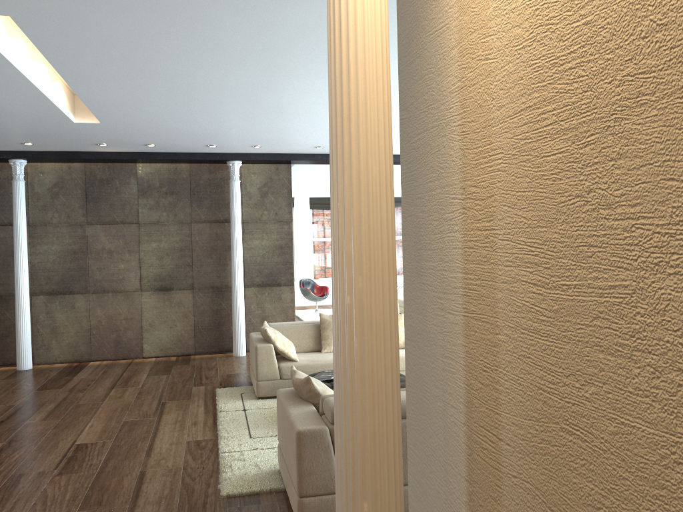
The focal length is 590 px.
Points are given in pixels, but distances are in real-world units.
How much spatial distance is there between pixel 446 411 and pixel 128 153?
7610mm

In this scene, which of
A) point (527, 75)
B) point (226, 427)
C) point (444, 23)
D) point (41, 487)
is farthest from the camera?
point (226, 427)

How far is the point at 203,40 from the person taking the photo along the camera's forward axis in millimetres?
3996

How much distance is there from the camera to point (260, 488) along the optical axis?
3.86 meters

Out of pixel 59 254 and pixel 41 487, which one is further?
pixel 59 254

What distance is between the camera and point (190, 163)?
887 centimetres

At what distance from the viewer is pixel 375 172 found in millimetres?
1454

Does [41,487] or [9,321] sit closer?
[41,487]

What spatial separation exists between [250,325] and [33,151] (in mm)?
3894

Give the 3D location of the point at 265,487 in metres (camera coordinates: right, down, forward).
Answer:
(-0.50, 1.51, 3.84)

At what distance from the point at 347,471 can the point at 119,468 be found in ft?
11.3

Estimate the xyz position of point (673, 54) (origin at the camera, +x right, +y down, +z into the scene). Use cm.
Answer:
(48, -29, 85)

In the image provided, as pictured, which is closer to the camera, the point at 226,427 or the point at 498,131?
the point at 498,131

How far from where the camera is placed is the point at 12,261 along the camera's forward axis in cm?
839

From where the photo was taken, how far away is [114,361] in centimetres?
867

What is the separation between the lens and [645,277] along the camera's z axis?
36.0 inches

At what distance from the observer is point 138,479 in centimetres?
411

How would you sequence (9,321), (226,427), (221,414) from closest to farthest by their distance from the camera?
(226,427) < (221,414) < (9,321)

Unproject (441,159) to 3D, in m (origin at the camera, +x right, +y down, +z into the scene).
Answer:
(0.29, -0.28, 1.70)

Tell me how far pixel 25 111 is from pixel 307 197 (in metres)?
10.6

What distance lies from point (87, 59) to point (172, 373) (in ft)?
14.8

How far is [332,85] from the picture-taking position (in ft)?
4.87

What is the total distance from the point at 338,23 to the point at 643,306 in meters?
0.98
